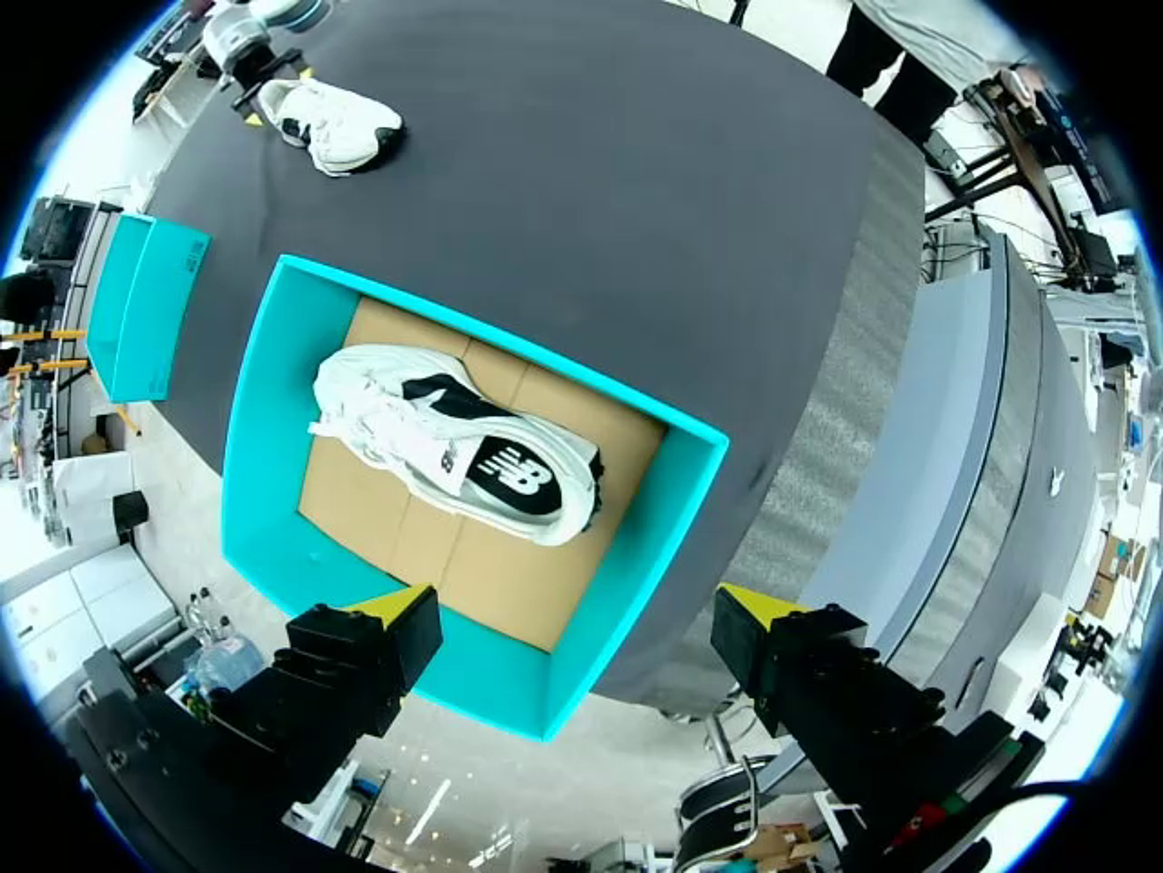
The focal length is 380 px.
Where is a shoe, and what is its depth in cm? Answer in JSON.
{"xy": [406, 408], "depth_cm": 26.7}
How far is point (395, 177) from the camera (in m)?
0.331
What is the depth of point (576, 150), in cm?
32.7
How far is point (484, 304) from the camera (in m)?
0.352
